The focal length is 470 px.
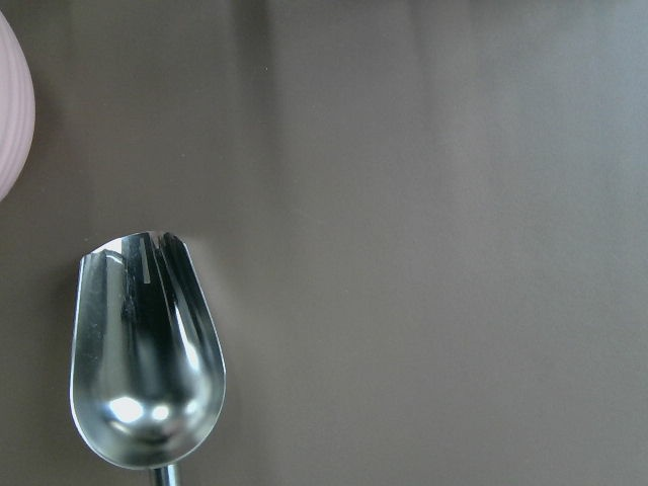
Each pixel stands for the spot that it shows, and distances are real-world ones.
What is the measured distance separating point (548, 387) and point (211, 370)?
0.24 meters

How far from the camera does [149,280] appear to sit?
30.8 cm

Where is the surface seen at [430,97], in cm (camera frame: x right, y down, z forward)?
(7.4, -10.0, 32.6)

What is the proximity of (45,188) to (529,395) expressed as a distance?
1.215 feet

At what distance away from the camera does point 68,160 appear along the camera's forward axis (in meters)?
0.32

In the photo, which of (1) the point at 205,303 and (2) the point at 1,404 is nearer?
(1) the point at 205,303

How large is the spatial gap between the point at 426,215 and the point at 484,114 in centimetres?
8.1

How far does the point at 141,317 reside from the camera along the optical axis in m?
0.30

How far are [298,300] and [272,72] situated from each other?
0.16m

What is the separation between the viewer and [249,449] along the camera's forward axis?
1.087 feet

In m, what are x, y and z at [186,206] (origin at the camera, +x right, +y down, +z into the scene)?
(-0.096, -0.025, 0.326)

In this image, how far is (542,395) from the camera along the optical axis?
33.4 cm

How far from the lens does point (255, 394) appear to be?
0.33m

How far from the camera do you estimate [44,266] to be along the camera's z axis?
326mm

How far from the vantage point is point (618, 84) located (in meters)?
0.33

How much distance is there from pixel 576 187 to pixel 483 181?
6.6 cm

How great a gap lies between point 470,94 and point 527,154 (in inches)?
2.28

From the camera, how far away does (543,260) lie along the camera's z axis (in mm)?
331

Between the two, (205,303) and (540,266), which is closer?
(205,303)

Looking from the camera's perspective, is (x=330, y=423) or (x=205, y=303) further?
(x=330, y=423)

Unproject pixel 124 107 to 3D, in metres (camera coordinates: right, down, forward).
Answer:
(-0.139, -0.092, 0.323)
